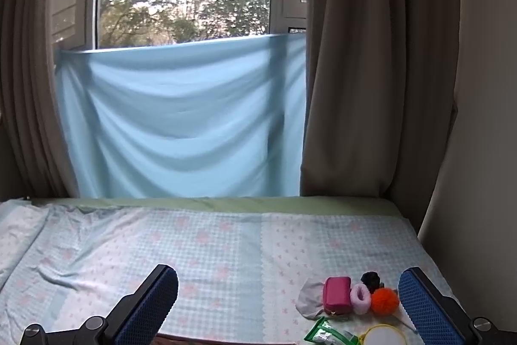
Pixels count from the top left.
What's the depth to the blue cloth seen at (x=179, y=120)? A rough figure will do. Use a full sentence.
The camera is separated from the blue cloth seen at (x=179, y=120) by 106 cm.
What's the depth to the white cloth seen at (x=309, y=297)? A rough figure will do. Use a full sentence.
The camera is separated from the white cloth seen at (x=309, y=297) by 64 cm.
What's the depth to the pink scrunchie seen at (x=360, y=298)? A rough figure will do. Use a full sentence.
The camera is separated from the pink scrunchie seen at (x=360, y=298) by 61 cm.
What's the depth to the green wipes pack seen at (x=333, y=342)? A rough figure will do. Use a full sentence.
The camera is separated from the green wipes pack seen at (x=333, y=342) by 50 cm.
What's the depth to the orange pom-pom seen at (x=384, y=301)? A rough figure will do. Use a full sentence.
The camera is separated from the orange pom-pom seen at (x=384, y=301) by 57 cm.
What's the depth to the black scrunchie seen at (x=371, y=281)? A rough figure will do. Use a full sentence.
The camera is separated from the black scrunchie seen at (x=371, y=281) by 64 cm.
